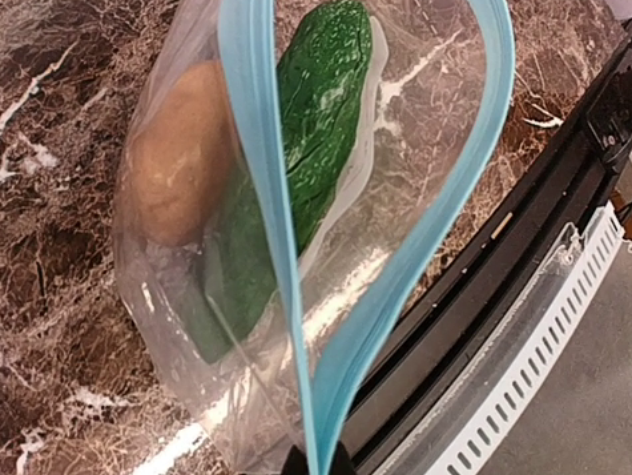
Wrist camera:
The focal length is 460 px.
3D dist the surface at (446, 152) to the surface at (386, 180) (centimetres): 5.5
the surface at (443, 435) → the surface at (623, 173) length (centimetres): 31.9
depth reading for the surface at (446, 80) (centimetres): 30.9
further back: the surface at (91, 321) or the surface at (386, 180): surface at (386, 180)
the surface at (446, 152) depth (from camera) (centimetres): 30.0
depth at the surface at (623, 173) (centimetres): 38.6
